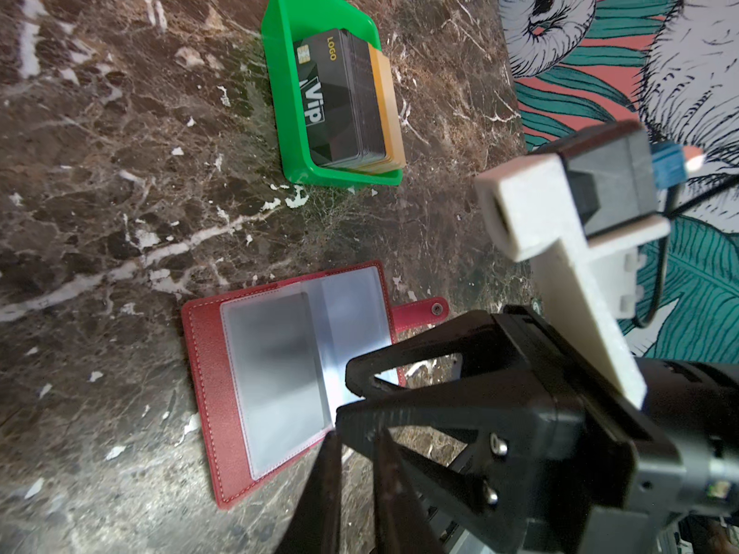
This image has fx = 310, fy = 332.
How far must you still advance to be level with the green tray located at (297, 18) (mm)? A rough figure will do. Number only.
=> 219
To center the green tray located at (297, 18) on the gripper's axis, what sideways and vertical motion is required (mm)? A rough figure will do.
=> left by 38, up by 138
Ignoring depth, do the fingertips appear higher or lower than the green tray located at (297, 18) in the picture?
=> lower
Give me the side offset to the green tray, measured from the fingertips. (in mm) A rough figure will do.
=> left by 38
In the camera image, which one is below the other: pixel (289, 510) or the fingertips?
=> pixel (289, 510)
